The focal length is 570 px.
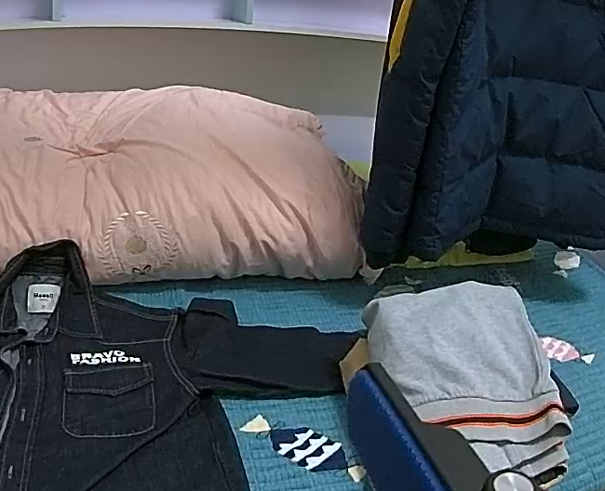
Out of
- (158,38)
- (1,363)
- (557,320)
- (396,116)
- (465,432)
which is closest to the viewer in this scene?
(465,432)

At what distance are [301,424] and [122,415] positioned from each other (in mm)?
223

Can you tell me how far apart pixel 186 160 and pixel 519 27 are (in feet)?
1.902

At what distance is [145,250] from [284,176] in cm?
26.0

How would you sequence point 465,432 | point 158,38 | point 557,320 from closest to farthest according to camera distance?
point 465,432
point 557,320
point 158,38

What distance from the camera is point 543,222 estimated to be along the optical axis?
0.961 metres

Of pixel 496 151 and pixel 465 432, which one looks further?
pixel 496 151

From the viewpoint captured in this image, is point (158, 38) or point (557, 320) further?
point (158, 38)

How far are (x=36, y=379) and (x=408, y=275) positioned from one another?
2.281ft

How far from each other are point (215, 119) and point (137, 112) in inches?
5.95

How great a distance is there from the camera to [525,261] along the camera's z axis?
1.206m

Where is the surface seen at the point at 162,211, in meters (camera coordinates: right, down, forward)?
(-0.216, -0.053, 0.867)

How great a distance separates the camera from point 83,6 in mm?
1213

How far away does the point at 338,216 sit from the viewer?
956 millimetres

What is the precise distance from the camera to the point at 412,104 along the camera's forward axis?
2.550 ft

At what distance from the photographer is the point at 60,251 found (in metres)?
0.826

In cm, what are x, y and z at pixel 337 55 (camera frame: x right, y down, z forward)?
(10.8, -49.7, 146.4)

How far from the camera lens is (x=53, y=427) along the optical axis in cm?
61.2

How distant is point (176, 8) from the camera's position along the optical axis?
50.92 inches

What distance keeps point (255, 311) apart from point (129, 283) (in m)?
0.219

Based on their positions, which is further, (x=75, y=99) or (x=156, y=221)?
(x=75, y=99)

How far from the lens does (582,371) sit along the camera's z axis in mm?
866

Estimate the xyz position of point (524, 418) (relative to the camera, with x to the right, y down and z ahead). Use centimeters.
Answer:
(26.7, 19.6, 61.2)
